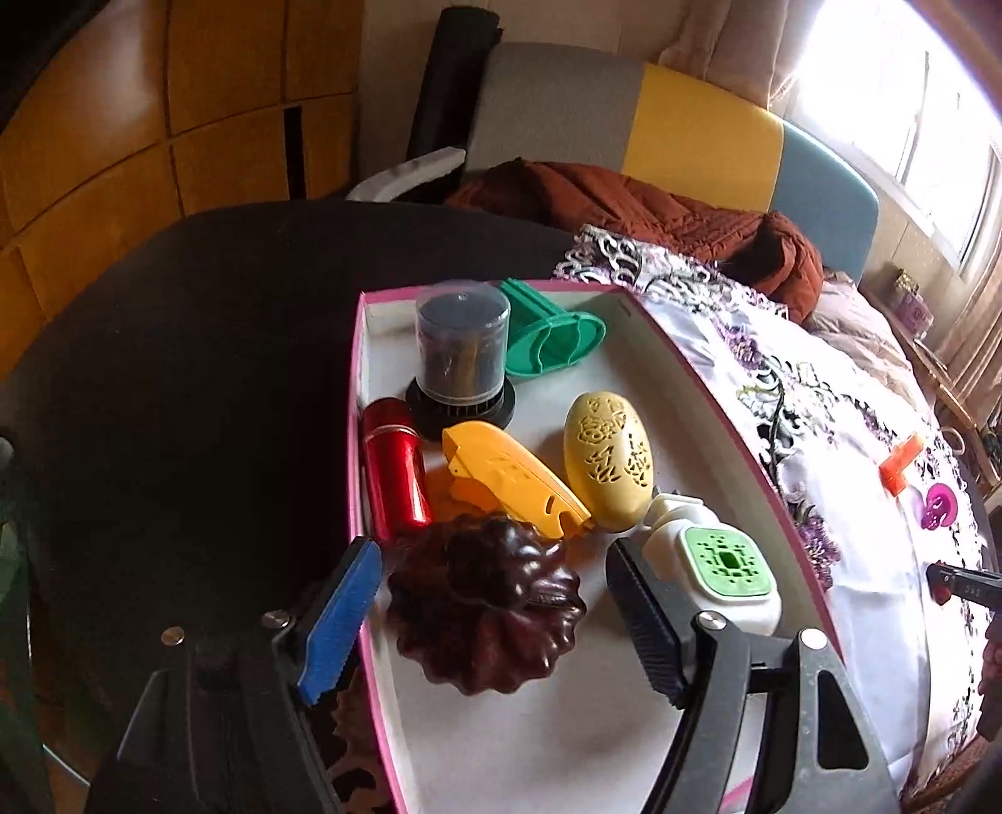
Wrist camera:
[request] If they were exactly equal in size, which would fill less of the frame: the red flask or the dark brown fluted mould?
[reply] the red flask
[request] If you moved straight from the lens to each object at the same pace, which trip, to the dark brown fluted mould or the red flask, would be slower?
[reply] the red flask
